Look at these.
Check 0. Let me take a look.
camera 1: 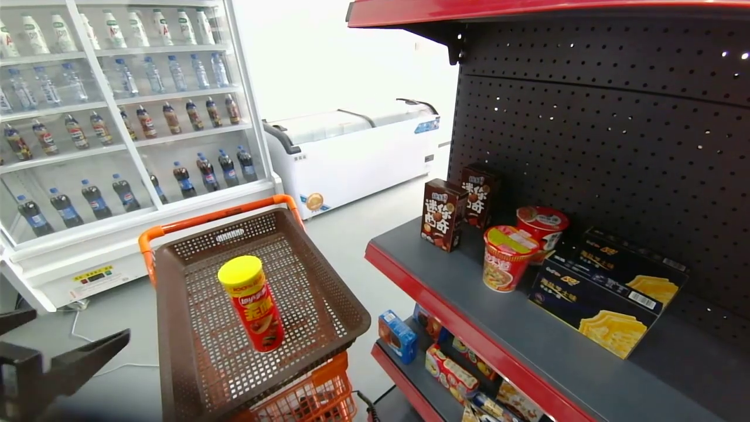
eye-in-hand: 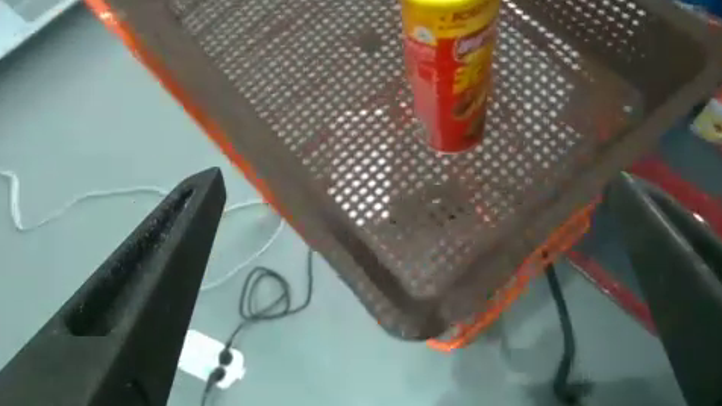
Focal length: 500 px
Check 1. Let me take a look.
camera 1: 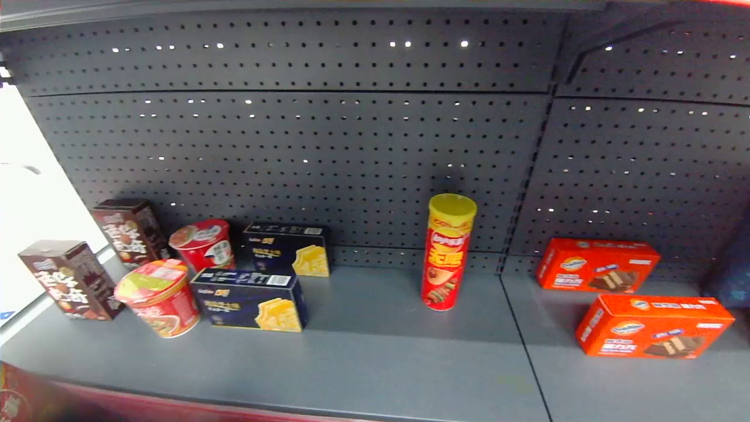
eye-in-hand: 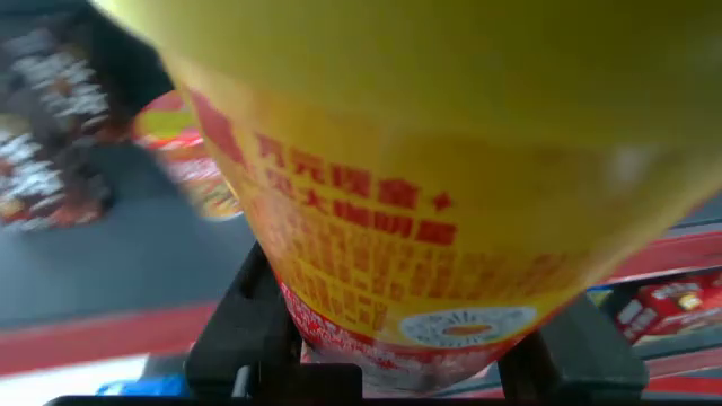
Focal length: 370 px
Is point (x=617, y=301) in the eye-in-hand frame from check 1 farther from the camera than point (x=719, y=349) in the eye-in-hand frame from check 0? Yes.
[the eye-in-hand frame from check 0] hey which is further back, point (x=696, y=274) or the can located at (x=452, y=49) can located at (x=452, y=49)
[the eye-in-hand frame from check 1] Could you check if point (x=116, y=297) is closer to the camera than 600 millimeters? Yes.
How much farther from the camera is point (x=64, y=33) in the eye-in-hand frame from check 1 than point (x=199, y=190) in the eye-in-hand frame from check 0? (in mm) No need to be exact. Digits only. 244
